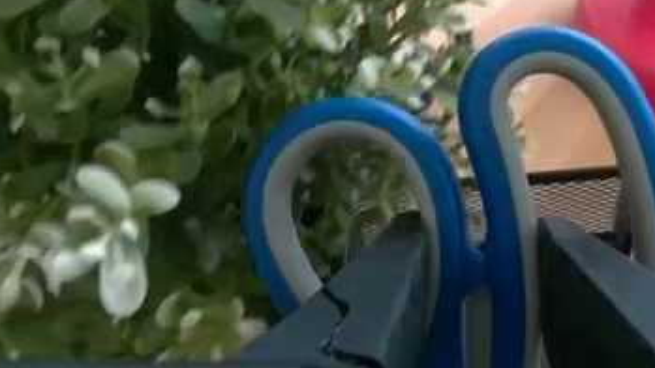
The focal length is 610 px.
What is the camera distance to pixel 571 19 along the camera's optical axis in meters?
0.337

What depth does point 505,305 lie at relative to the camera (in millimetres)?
96

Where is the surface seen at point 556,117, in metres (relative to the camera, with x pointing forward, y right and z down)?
(0.294, 0.116, -0.034)

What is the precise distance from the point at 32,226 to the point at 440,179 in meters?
0.064

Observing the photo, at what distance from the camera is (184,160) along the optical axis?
0.352ft

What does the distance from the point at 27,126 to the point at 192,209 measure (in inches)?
1.20

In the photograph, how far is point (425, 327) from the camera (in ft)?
0.304

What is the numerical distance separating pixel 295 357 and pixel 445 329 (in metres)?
0.042

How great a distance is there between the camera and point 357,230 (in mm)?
128

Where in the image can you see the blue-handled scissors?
[543, 203]

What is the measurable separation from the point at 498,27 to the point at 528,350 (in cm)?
28.4

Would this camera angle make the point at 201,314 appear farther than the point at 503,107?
Yes

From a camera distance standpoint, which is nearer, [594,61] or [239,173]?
[594,61]

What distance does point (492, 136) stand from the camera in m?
0.093

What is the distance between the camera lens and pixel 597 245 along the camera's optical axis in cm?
8.6

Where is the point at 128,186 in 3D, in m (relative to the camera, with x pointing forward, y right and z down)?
(0.091, -0.028, 0.000)

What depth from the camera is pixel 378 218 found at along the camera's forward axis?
0.129 metres
